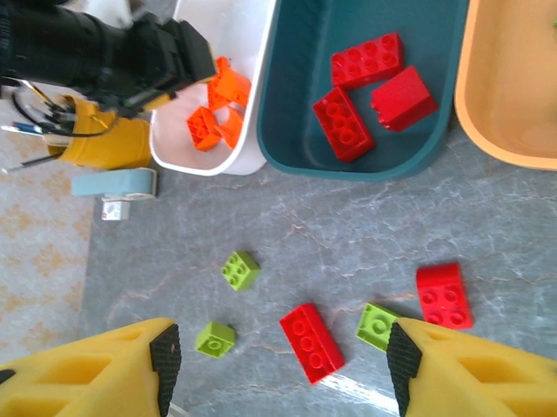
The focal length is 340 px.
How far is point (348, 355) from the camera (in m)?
0.308
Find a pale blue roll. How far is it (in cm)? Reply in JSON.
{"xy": [114, 184], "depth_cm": 48.0}
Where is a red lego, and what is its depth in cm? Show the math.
Pixel: (311, 341)
Opposite edges: (293, 309), (329, 375)
Span in the image = √((329 − 293)² + (375 − 309)²) = 75 px
Physical span ≈ 6.4 cm
Distance = focal length × physical span / span in the image = 340 × 6.4 / 75 = 29.0 cm
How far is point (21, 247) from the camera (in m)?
0.592
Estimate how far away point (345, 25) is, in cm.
34.4
